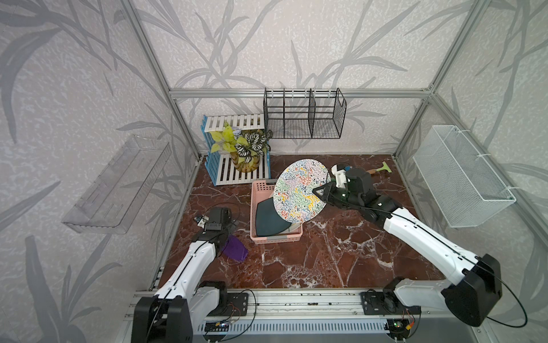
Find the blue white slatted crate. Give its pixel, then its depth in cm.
(220, 169), 114.1 cm
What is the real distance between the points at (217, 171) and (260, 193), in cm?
27.7
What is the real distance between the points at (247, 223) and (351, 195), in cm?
52.3
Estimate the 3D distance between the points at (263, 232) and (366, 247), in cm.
44.7
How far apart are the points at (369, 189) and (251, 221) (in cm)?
50.0
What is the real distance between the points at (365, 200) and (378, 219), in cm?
5.9
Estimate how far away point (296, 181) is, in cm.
82.8
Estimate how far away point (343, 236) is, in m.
0.92
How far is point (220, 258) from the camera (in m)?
0.86
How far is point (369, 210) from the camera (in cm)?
55.9
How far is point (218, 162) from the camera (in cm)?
116.8
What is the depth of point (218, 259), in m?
0.86
